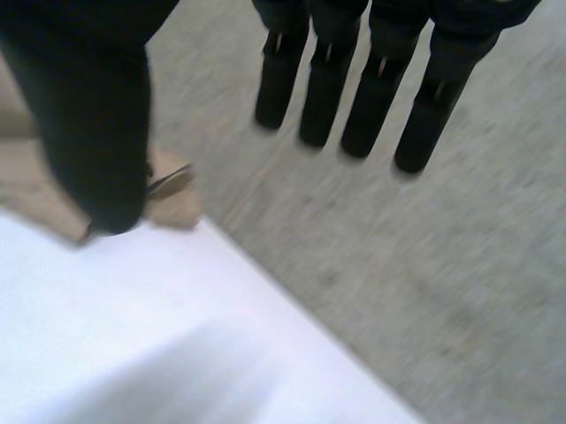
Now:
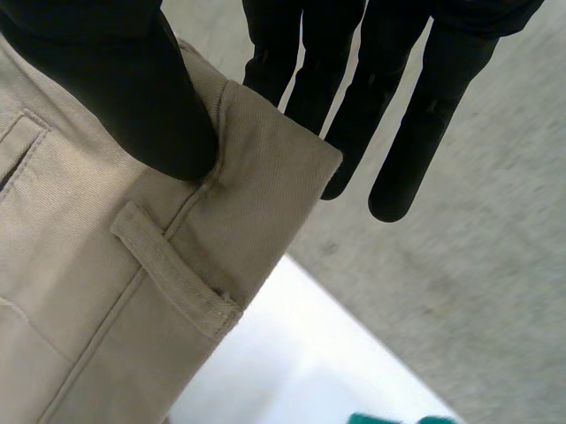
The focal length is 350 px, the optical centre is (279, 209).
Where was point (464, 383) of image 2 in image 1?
out of view
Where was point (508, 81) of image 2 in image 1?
[520, 97]
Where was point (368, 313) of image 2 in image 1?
[375, 355]
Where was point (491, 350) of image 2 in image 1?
[523, 396]
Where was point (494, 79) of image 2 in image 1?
[506, 95]
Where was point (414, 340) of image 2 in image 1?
[431, 387]
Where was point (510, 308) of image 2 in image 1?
[542, 344]
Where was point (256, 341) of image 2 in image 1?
[258, 387]
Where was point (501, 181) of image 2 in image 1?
[521, 200]
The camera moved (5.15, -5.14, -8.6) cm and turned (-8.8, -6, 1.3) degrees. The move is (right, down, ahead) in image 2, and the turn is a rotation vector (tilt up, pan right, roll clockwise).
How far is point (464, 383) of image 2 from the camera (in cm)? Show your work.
Same point in image 1: out of view, so can't triangulate
Depth by eye ≈ 59.2 cm
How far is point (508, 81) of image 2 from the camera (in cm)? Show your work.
Same point in image 1: (520, 97)
Lens distortion: small
Corrected for the turn = (520, 97) rotated by (8.8, 6, -1.3) degrees = (595, 14)
Parallax in x = 595 − 508 = 87 px
Pixels from centre = 595 − 279 = 316 px
Depth = (focal length × move right − pixels from centre × move ahead) ÷ parallax = (350 × 5.15 − 316 × (-8.6)) ÷ 87 = (1802.5 − (-2717.6)) ÷ 87 = 4520.1 ÷ 87 = 52.0 cm
